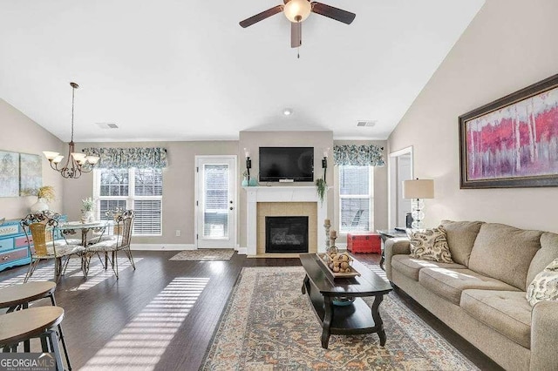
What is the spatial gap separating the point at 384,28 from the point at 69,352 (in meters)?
4.71

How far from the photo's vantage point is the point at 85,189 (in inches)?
252

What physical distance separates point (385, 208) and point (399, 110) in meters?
2.17

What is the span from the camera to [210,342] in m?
2.46

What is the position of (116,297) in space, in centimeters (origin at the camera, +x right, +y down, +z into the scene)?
(-203, 140, 354)

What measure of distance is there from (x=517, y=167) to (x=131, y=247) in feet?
22.7

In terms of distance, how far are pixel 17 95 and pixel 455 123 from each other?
279 inches

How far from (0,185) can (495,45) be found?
25.2 feet

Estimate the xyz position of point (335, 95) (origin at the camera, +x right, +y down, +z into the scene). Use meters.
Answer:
(0.96, -1.54, 4.82)

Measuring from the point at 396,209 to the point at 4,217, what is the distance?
7540mm

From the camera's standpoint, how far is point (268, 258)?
5582 mm

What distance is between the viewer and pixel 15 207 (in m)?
5.25

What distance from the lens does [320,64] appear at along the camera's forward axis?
4.15m

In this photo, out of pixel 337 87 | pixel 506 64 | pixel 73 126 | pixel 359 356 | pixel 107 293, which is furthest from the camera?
pixel 73 126

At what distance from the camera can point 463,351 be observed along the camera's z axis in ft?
7.64

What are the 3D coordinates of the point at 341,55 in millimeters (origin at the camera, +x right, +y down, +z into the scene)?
(872, -1823, 3963)

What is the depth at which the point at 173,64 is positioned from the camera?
4.10 metres

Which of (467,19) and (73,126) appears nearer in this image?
(467,19)

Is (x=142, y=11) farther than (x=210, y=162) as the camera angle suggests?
No

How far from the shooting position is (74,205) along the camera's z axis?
21.0 ft

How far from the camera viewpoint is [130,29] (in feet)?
11.7

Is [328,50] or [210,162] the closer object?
[328,50]

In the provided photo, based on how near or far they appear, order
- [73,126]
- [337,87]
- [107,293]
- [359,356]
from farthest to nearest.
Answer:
[73,126] → [337,87] → [107,293] → [359,356]
